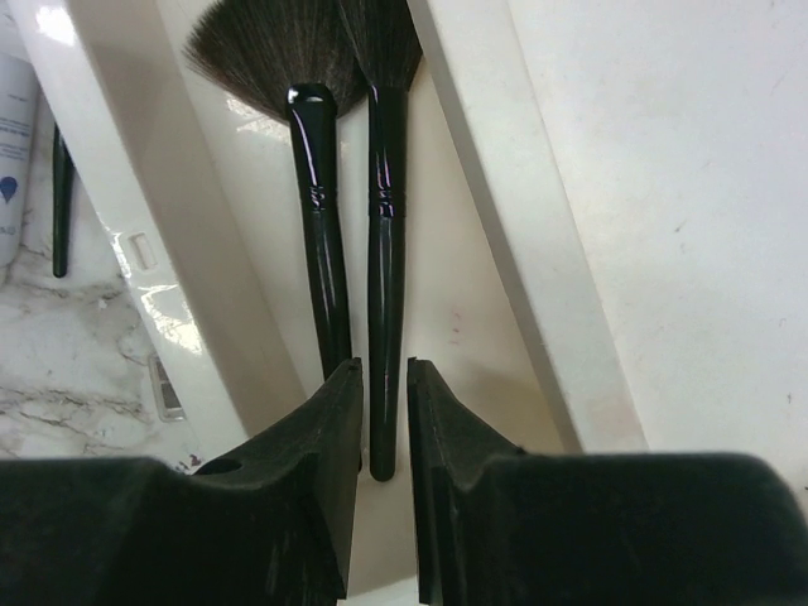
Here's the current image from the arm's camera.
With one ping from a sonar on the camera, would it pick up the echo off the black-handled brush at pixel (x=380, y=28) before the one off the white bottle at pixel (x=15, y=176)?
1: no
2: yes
2

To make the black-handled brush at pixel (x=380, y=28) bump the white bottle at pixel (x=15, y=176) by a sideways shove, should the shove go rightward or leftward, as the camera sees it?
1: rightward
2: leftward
2

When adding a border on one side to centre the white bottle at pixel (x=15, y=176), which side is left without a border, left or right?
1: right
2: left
1

